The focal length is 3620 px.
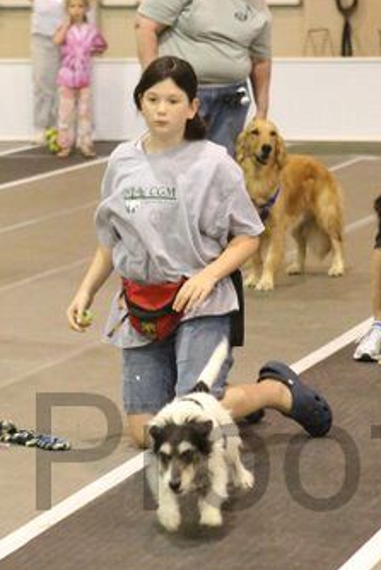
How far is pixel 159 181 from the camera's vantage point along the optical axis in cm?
1094

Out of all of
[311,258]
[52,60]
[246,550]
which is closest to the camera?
[246,550]

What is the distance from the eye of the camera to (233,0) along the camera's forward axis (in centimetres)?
1570

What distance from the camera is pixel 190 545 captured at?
9.91 meters

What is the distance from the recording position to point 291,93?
29188mm

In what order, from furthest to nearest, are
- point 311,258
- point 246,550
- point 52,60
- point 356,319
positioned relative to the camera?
point 52,60, point 311,258, point 356,319, point 246,550

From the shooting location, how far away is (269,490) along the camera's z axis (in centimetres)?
1083

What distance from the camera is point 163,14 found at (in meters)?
15.7

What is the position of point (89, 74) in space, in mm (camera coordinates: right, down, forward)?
(-798, -1671, 28653)

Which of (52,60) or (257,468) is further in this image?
(52,60)

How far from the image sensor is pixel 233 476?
10.6m

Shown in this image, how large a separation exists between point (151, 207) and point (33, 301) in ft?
18.8

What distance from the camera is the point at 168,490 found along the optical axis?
9.74m

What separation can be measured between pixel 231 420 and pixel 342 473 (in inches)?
36.9

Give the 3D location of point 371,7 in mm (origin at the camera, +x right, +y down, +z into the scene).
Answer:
(1727, -2648, 34485)

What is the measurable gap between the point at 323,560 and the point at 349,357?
4729 millimetres

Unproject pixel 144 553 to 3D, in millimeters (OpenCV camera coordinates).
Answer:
(-124, 726, 9763)

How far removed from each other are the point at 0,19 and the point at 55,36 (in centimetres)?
800

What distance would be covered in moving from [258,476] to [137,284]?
70 centimetres

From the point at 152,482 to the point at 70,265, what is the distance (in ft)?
26.4

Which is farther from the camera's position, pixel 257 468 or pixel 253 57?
pixel 253 57

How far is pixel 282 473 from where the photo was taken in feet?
36.6

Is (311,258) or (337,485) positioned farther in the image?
(311,258)
